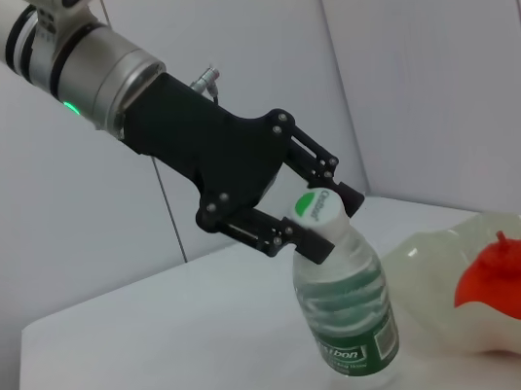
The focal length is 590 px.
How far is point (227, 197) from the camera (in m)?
0.347
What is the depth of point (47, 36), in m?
0.356
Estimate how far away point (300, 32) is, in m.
0.947
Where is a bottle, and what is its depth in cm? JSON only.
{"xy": [342, 295], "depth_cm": 41.2}
